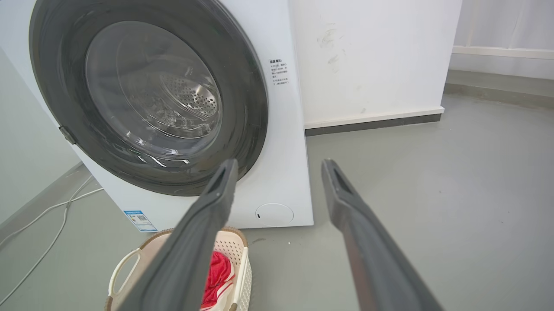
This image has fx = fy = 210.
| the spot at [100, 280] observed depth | 659 millimetres |
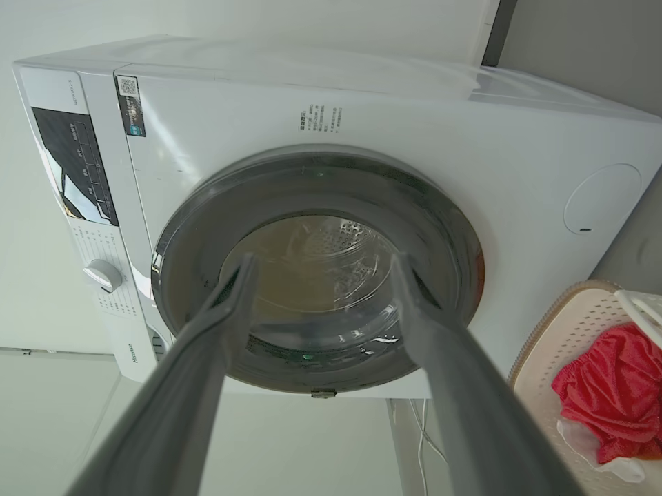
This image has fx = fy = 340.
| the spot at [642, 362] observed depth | 434 millimetres |
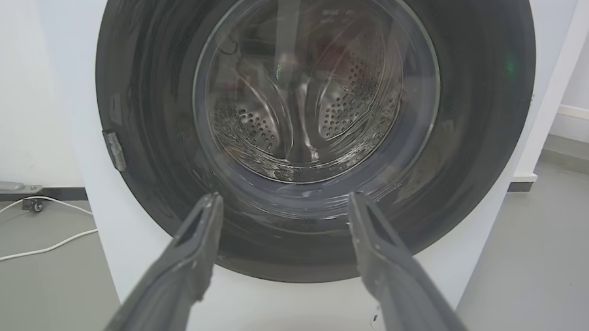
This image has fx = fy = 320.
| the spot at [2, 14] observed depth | 821 millimetres |
